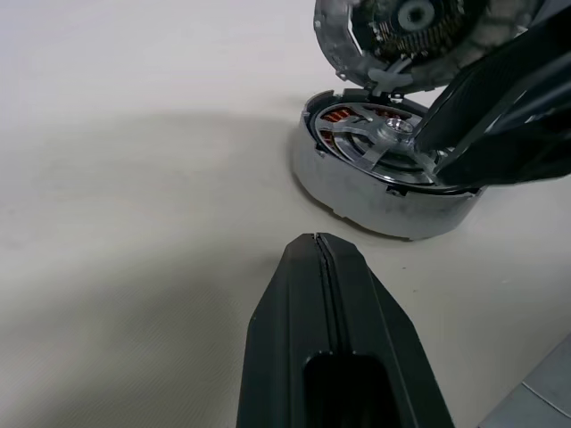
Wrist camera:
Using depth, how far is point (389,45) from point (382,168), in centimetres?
Approximately 5.2cm.
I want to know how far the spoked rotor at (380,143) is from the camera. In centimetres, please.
Its depth is about 15.7cm.
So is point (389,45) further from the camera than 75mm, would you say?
Yep
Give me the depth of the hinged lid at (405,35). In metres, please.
About 0.139m from the camera.
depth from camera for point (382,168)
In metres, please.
Somewhere near 0.151m.
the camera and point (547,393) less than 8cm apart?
Nope
